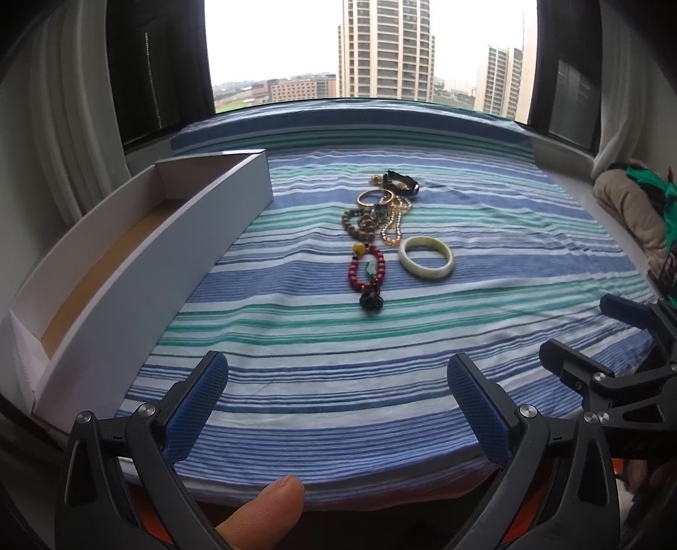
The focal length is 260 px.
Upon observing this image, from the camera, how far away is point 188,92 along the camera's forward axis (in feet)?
1.96

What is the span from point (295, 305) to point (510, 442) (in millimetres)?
260

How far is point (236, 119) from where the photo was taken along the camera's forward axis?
623 mm

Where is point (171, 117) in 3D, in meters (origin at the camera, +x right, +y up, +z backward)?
(-0.584, 0.580, -0.654)

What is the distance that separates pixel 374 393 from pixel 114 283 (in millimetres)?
269

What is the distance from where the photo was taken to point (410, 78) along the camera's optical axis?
2.277 ft

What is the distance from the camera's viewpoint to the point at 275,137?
66.3 cm

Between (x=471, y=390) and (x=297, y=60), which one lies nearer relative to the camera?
(x=471, y=390)

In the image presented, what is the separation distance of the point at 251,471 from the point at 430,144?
868 mm

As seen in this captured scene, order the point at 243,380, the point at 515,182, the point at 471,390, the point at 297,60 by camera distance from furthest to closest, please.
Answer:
the point at 297,60
the point at 515,182
the point at 243,380
the point at 471,390

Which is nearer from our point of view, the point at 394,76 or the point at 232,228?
the point at 232,228

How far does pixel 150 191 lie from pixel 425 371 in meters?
0.63

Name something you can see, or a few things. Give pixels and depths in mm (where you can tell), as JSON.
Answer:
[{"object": "gold chain", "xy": [395, 224]}, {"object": "striped cloth", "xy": [338, 380], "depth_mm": 230}]

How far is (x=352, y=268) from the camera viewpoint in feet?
1.07

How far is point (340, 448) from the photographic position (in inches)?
7.28

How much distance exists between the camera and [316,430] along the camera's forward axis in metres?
0.20

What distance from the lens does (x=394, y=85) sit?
2.340ft

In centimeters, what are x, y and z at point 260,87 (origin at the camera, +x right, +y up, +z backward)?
(-25.6, 65.6, -68.1)
